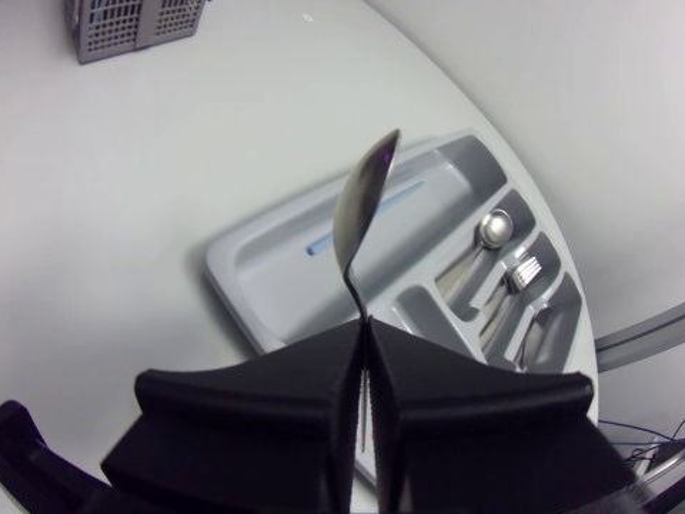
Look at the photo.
Prompt: How far apart are the organizer at column 270, row 264 and the point at column 374, row 30 in real space, point to point?
Response: approx. 52.9 cm

Prompt: Between the point at column 130, row 252 and the point at column 256, row 94, how far is it?
Response: approx. 19.9 cm

Prompt: Which is the closer of the two, the point at column 130, row 252 or the organizer at column 270, row 264?
Response: the point at column 130, row 252

